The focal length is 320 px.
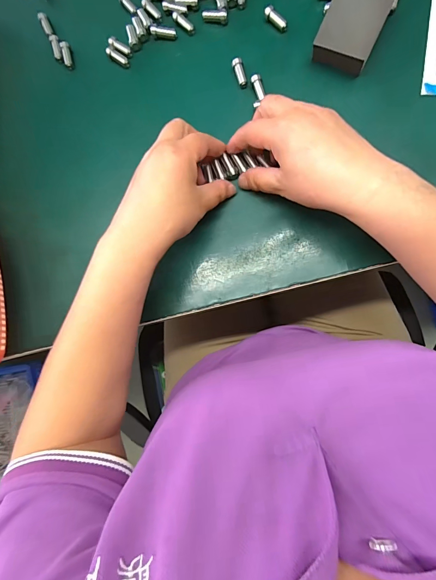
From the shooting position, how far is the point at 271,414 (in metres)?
0.21

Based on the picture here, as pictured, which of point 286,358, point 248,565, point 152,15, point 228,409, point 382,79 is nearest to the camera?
point 248,565

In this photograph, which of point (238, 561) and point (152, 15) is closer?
point (238, 561)

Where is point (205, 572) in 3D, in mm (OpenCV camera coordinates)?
(-6, 133, 148)

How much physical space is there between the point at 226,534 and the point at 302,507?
41 mm

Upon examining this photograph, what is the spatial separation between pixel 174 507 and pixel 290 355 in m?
0.16

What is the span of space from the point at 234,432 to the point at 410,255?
181mm

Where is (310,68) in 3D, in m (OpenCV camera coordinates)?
(0.093, -0.223, 0.316)

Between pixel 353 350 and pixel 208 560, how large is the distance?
0.18 metres

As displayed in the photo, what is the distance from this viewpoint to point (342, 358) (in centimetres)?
25.1

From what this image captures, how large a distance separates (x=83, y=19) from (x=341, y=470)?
49.2 cm

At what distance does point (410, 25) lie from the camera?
306 mm

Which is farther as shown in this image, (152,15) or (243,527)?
(152,15)

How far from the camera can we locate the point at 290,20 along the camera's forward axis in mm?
325

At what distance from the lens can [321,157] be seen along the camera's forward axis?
0.751ft

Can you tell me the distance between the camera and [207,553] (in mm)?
154

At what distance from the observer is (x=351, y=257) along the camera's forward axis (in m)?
0.29

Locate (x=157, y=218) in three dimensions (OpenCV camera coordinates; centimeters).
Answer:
(-4.5, -5.4, 23.8)

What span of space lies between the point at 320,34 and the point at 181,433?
0.36 meters

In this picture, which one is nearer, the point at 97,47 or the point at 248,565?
the point at 248,565

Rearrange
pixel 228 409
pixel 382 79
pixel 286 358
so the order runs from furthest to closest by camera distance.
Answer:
pixel 382 79
pixel 286 358
pixel 228 409

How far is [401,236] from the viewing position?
226mm

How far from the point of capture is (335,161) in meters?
0.23
